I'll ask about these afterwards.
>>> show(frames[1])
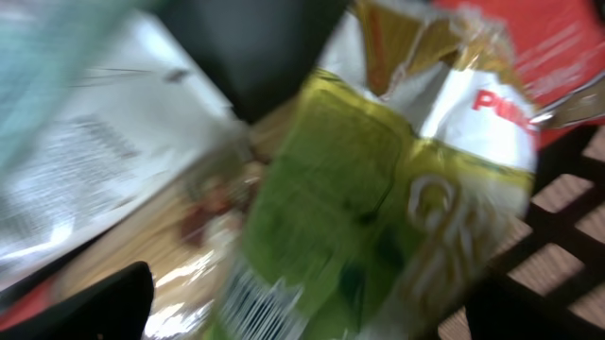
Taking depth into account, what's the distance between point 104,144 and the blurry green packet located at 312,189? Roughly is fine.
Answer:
It comes to 79 mm.
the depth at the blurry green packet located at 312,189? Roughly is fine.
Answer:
About 90 mm from the camera.
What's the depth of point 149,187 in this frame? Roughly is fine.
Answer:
The camera is 121 mm from point 149,187.
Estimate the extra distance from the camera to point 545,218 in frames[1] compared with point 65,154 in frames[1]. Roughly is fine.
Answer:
22 mm behind.
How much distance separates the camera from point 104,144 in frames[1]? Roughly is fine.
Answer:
Estimated at 111 mm.
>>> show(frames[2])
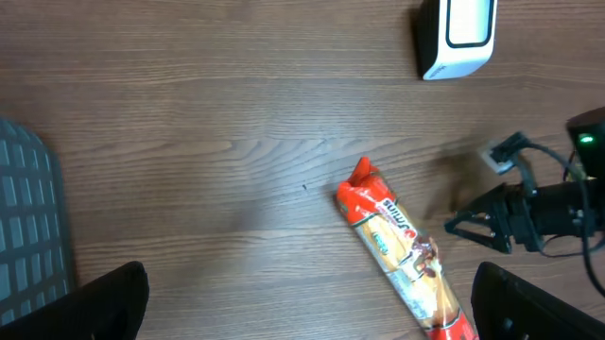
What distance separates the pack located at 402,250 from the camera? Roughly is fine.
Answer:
About 388 mm from the camera.
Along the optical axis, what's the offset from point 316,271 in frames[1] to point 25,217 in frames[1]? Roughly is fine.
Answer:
It's 23 mm farther away.
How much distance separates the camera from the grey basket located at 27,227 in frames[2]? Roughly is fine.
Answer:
278 mm.
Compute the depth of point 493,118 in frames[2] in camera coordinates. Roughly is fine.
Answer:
Roughly 499 mm from the viewpoint.
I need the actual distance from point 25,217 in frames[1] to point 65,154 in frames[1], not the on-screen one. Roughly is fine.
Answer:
roughly 29 mm
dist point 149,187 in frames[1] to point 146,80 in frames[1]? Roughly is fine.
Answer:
My estimate is 41 mm.
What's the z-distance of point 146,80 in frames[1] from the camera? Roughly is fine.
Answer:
109 mm or so.
